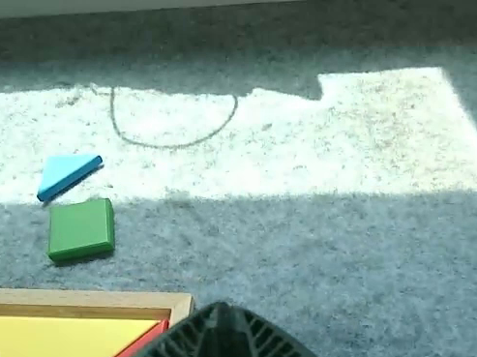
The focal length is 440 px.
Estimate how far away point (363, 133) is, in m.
0.301
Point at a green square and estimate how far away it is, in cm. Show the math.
Position in the image: (80, 226)
Endpoints: (49, 235), (113, 224)
Size in the image = sqrt((113 - 49)^2 + (235 - 224)^2) = 65 px
Physical size ≈ 3.6 cm
Depth = focal length * physical size / size in the image = 440 * 3.6 / 65 = 24.4 cm
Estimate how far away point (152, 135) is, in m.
0.310
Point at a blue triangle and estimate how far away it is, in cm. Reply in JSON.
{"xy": [63, 171], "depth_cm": 28.1}
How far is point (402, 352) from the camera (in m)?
0.210
